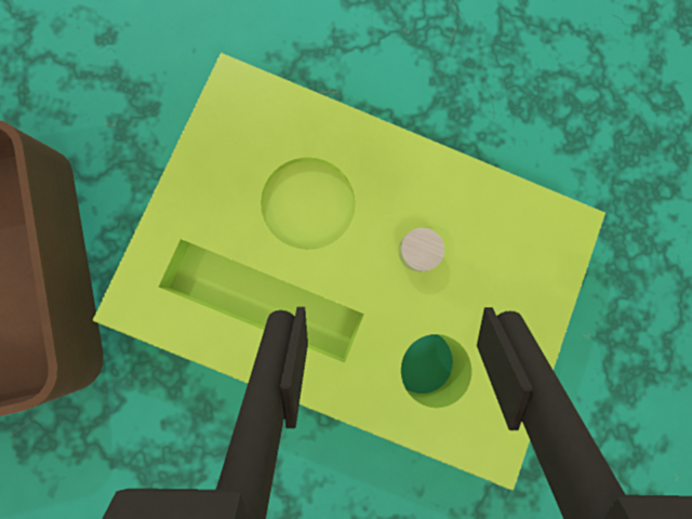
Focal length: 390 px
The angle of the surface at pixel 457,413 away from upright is 90 deg.
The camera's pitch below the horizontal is 83 deg.
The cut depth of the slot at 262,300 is 12 millimeters.
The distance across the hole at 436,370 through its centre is 30 millimeters.
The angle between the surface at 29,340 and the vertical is 90 deg.
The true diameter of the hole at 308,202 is 41 millimeters.
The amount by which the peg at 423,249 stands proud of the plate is 7 millimeters.
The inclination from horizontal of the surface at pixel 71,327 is 90 deg.
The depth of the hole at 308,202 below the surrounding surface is 4 millimeters.
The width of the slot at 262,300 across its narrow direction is 22 millimeters.
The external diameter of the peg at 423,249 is 18 millimeters.
